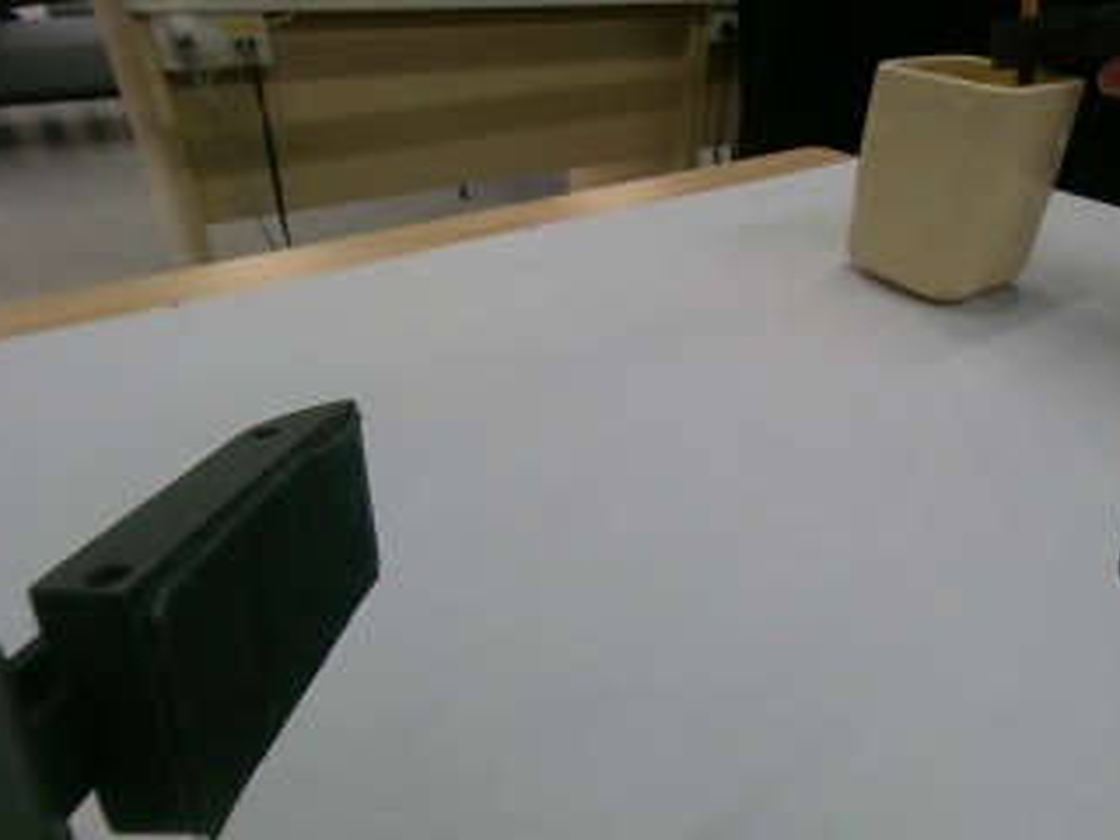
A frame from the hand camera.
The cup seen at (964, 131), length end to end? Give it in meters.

0.140

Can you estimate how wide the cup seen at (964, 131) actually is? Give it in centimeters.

9.7

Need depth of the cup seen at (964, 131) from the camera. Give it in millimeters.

359

